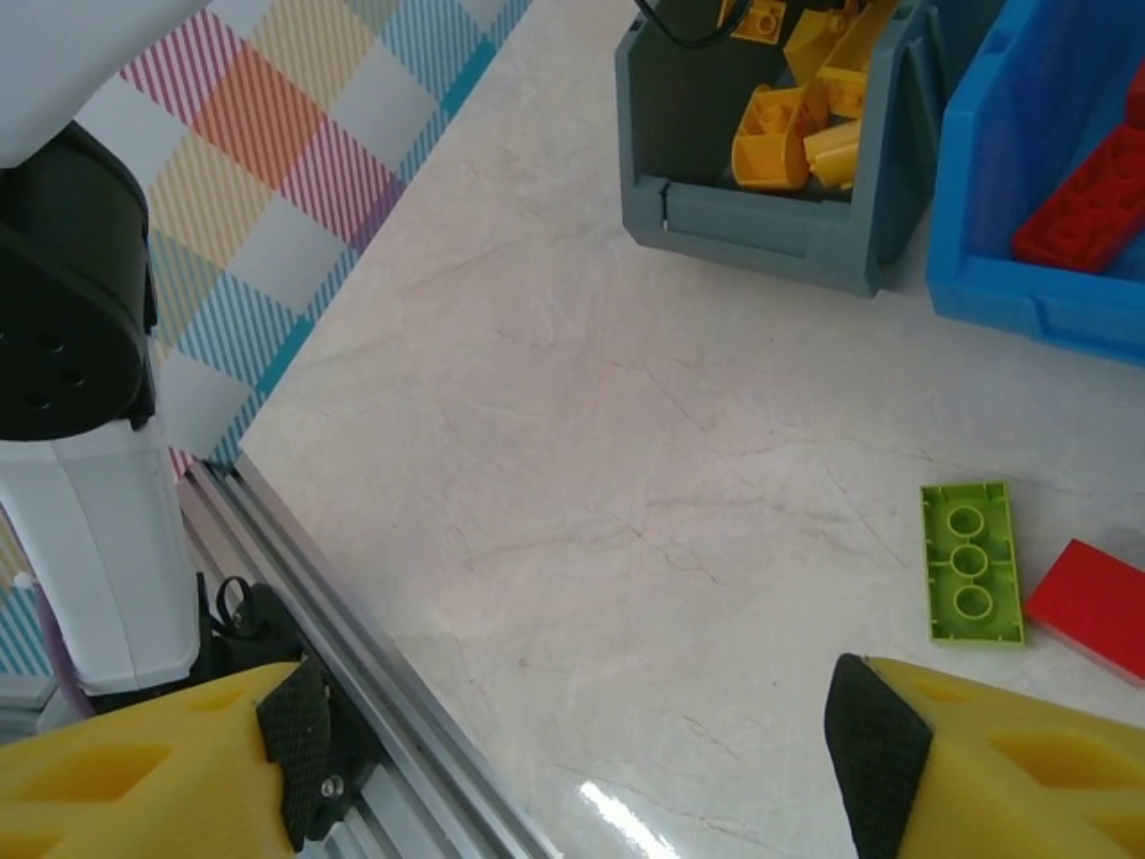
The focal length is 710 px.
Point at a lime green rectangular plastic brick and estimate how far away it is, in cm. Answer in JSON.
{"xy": [972, 564], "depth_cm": 27.6}
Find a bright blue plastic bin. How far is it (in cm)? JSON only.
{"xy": [1043, 90], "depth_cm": 28.2}
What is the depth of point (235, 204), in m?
0.63
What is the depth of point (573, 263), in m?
0.50
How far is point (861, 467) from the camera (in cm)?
33.1
